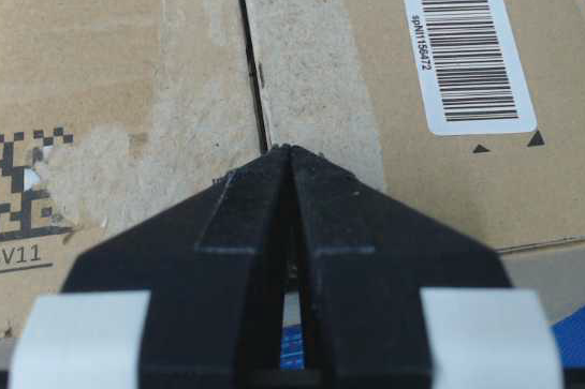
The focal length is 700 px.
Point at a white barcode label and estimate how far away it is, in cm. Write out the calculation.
Pixel: (468, 46)
Edge pixels: (415, 57), (513, 38)
Apparent size = √((513 - 415)² + (57 - 38)²) = 100 px
Real size ≈ 2.7 cm
Distance = focal length · real size / apparent size = 700 · 2.7 / 100 = 18.9 cm
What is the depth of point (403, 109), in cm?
17.0
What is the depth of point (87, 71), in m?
0.174
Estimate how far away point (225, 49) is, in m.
0.178
